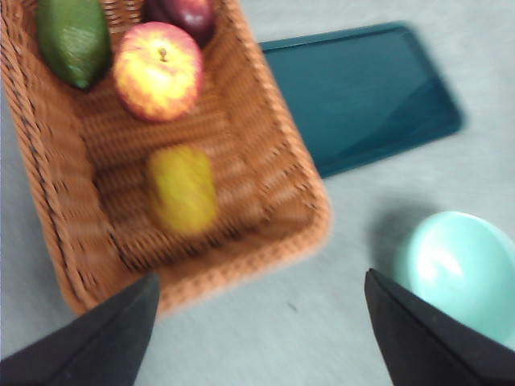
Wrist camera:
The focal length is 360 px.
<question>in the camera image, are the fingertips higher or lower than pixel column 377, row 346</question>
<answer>higher</answer>
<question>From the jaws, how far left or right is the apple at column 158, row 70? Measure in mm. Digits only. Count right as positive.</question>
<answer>-80</answer>
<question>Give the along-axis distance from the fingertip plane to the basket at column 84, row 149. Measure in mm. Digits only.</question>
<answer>193</answer>
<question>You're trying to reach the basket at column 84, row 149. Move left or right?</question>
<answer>left</answer>
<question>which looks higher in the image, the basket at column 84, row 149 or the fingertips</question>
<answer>the basket at column 84, row 149</answer>
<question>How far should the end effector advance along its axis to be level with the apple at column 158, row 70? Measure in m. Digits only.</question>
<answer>0.184</answer>
